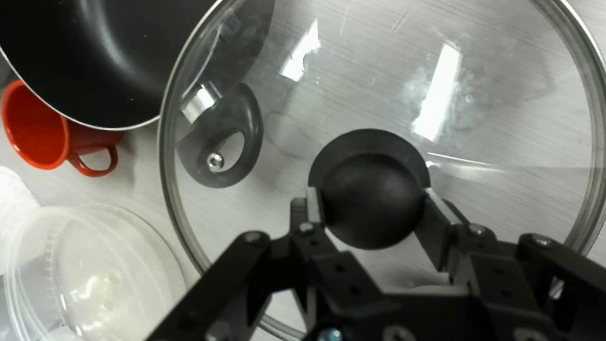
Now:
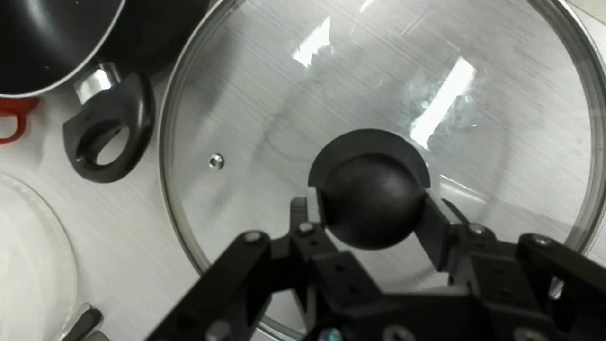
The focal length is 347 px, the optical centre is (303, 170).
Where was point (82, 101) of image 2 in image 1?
[191, 120]
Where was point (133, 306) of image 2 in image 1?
hidden
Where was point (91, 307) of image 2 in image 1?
hidden
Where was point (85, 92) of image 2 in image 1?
[193, 112]
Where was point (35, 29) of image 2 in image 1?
[113, 68]
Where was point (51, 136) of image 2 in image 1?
[140, 162]
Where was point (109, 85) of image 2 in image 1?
[212, 101]
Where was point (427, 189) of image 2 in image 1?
on the gripper
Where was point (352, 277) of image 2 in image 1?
on the gripper
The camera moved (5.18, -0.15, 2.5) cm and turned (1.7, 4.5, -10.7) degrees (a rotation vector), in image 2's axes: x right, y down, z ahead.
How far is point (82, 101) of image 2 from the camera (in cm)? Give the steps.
Same point in image 1: (191, 120)
Lens distortion: small
Without the rotation = (191, 120) rotated by (-1.7, -4.5, 10.7) degrees = (172, 106)
Disparity in x = 172 − 82 = 90 px
Pixels from centre = 172 − 303 = -131 px
Depth = (focal length × move right − pixels from centre × move ahead) / disparity = (347 × 5.18 − (-131) × 2.5) / 90 = (1797.46 − (-327.5)) / 90 = 2124.96 / 90 = 23.6 cm
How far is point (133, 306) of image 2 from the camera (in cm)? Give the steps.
Same point in image 1: hidden, so can't triangulate
Depth by eye ≈ 40.6 cm
